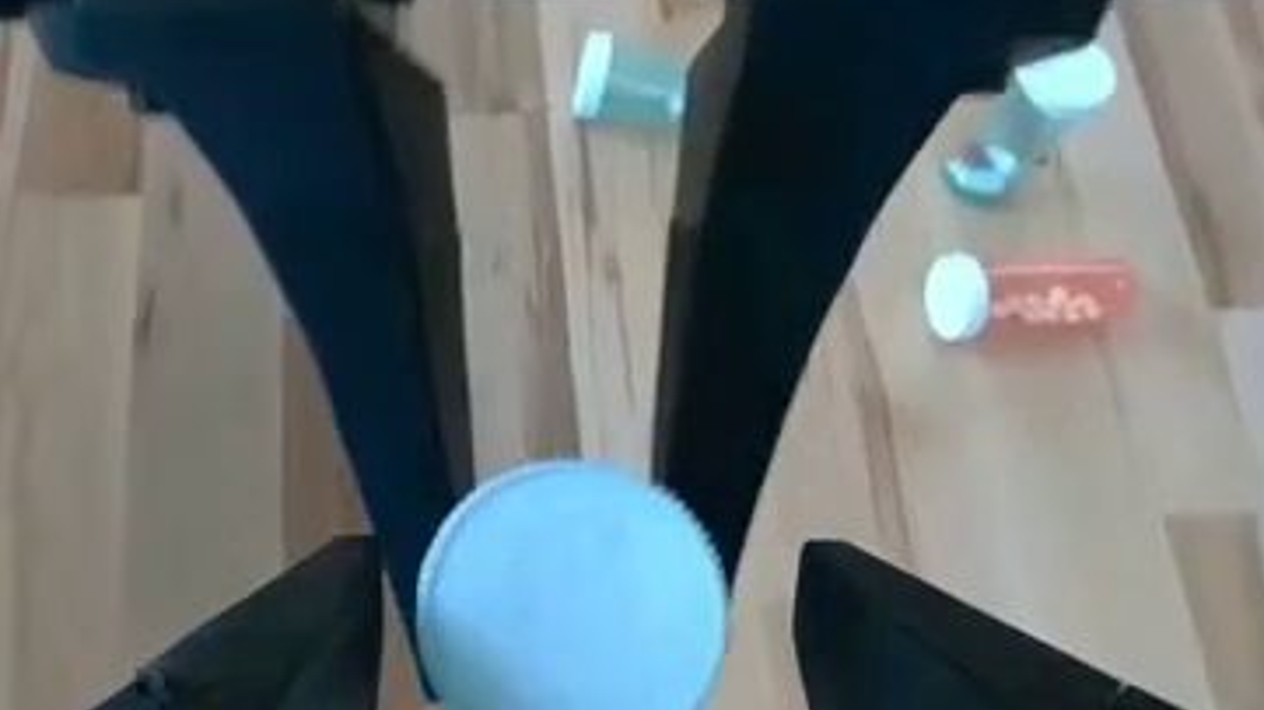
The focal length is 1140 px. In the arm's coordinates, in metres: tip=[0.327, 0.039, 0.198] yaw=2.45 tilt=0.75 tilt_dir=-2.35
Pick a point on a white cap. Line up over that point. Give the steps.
White cap: at (575, 578)
Going straight down, the gripper lands at: (613, 595)
Error right in the image ~ -0.005 m
Error up in the image ~ -0.002 m
Image right, in the arm's axes = (cos(yaw), sin(yaw)) = (cos(2.45), sin(2.45)) = (-0.770, 0.638)
Image up, in the arm's axes = (-sin(yaw), cos(yaw)) = (-0.638, -0.770)
Move = error right * image right + error up * image up = -0.005 * (-0.770, 0.638) + (-0.002) * (-0.638, -0.770) = (0.005, -0.002) m
Target = tip + move = (0.327, 0.039) + (0.005, -0.002) = (0.332, 0.037) m
Length of the move = sqrt(0.005**2 + (-0.002)**2) = 0.005 m
Lined up before moving (within 0.02 m)? 0.005 < 0.02, so yes
